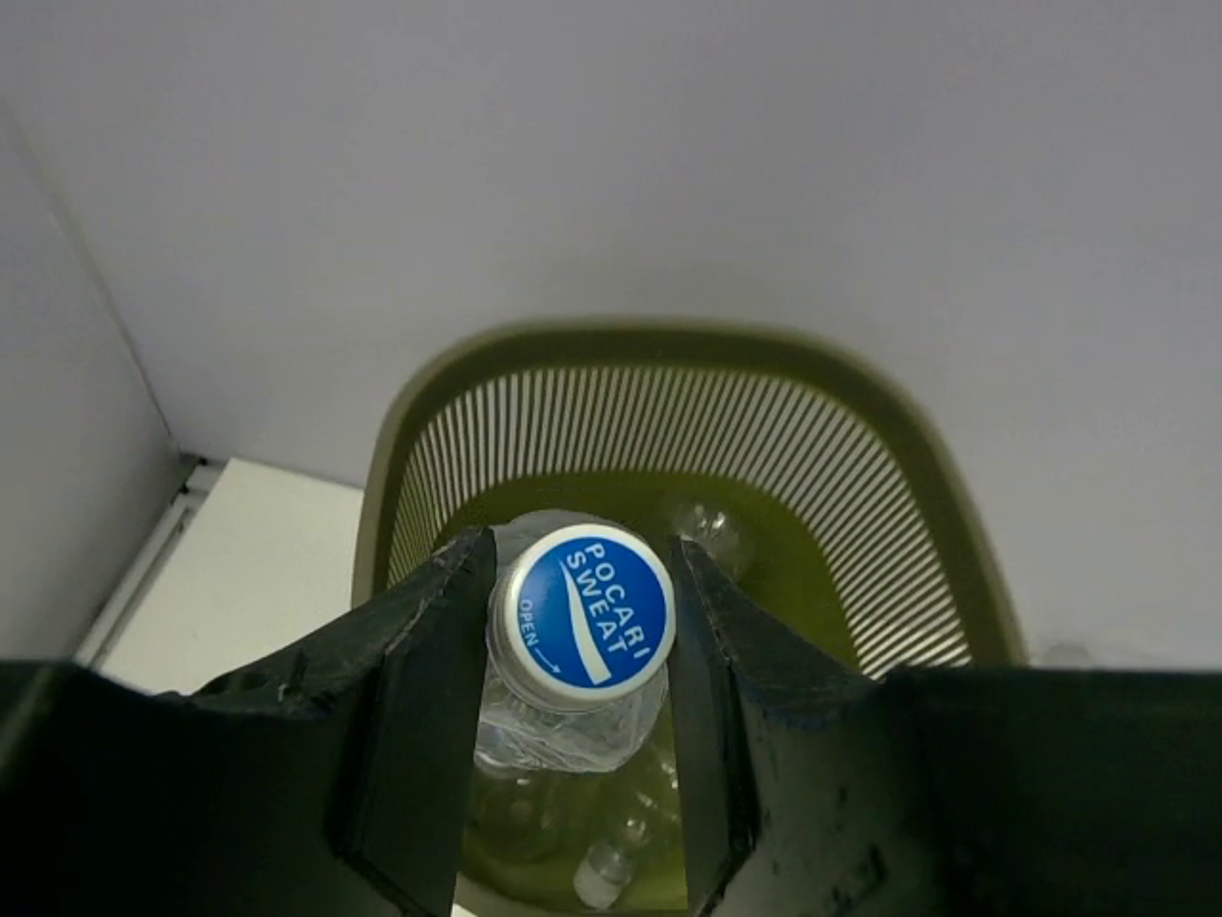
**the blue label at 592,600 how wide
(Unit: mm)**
23 mm

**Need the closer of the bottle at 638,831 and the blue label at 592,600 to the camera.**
the blue label

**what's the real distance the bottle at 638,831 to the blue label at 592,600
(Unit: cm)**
38.8 cm

